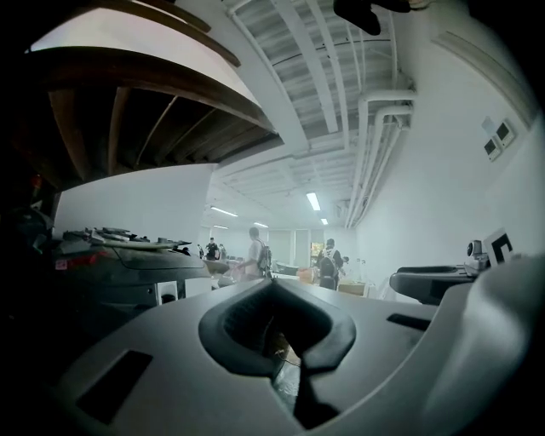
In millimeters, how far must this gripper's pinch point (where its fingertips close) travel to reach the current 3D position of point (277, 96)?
1380

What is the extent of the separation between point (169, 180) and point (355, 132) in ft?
7.91

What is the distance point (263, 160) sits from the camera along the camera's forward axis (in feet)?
6.10

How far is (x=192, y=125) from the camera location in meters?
0.77

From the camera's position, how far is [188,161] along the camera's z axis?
1.61 metres

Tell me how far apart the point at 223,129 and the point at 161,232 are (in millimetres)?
1428

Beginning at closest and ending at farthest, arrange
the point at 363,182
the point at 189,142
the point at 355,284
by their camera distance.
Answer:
the point at 189,142 → the point at 363,182 → the point at 355,284

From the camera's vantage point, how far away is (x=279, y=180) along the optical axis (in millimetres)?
2900

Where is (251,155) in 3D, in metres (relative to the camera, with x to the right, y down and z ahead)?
(-0.287, -0.876, 1.762)

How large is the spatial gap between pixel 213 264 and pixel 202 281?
118.2 cm

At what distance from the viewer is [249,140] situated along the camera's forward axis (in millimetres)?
1494

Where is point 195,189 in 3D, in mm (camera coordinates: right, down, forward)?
(-1189, -411, 1833)

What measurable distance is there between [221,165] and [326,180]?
85.22 inches

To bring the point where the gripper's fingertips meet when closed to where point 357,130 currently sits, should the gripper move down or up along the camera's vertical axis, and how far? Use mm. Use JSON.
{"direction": "up", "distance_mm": 1037}

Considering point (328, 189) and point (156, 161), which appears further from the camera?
point (328, 189)

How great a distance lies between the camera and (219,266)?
5.450 ft

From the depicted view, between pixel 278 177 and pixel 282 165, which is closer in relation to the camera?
pixel 282 165

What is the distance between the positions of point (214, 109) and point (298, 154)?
50.01 inches

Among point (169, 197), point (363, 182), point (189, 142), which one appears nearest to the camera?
point (189, 142)

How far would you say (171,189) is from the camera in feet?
4.82

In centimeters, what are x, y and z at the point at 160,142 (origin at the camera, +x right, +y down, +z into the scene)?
(-103.6, -68.4, 88.7)

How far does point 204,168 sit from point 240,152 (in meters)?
0.67

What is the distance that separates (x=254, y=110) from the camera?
932mm

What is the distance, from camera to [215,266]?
1578mm

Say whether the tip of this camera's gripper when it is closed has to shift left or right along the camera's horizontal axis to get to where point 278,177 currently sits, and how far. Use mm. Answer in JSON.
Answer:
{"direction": "right", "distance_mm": 135}

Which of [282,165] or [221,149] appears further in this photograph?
[282,165]

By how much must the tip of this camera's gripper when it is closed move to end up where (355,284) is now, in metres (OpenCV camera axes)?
(1.995, 1.600, 2.435)
